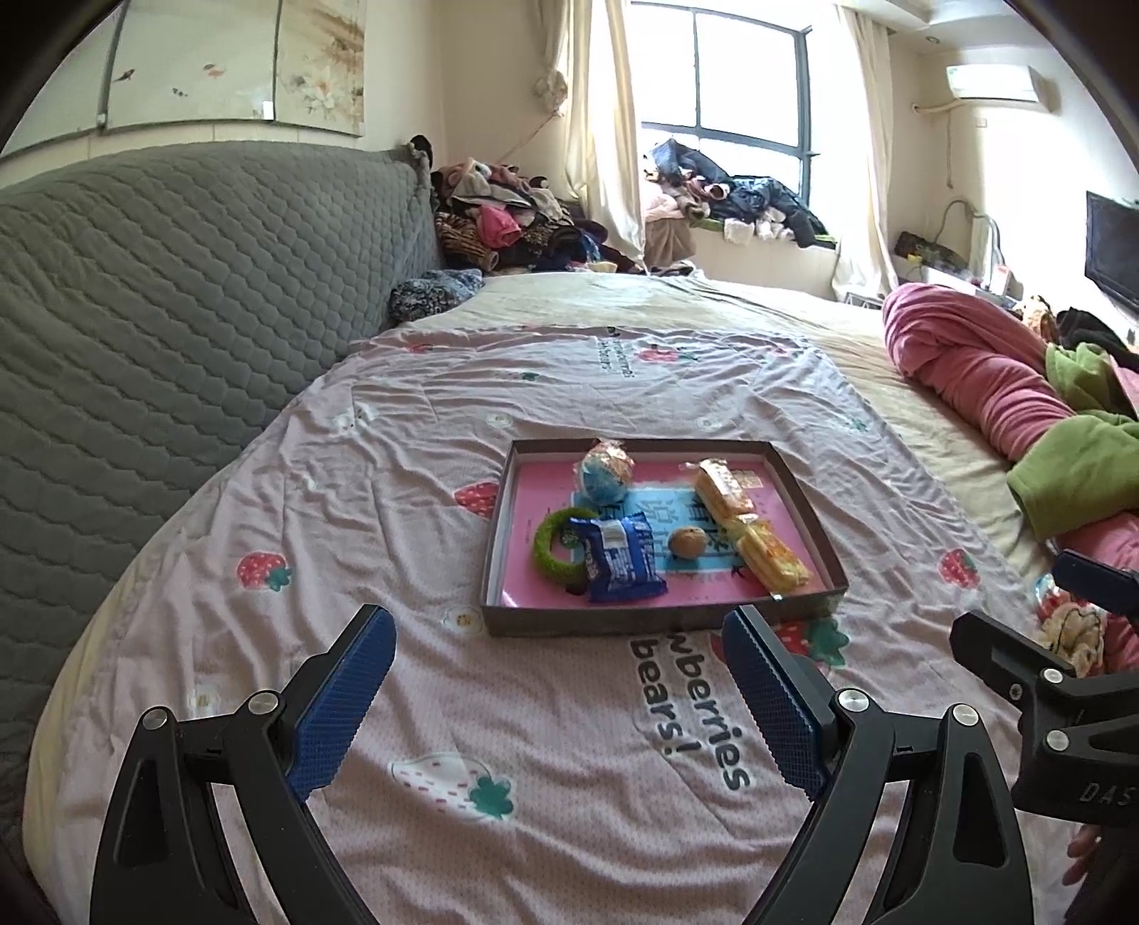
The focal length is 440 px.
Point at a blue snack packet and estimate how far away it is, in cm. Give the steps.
Pixel: (618, 547)
Endpoints: (585, 564), (654, 546)
Apparent size = √((654 - 585)² + (564 - 546)²) = 71 px
Real size ≈ 5.9 cm
Distance from the camera = focal length × real size / apparent size = 440 × 5.9 / 71 = 36.6 cm
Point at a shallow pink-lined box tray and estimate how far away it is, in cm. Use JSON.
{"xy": [666, 509], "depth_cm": 43.7}
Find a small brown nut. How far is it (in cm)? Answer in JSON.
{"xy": [690, 541], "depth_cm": 36.5}
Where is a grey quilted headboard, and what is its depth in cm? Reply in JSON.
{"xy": [215, 322], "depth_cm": 51.8}
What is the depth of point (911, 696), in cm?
23.5
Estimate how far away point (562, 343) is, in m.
0.817
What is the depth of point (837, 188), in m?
2.103
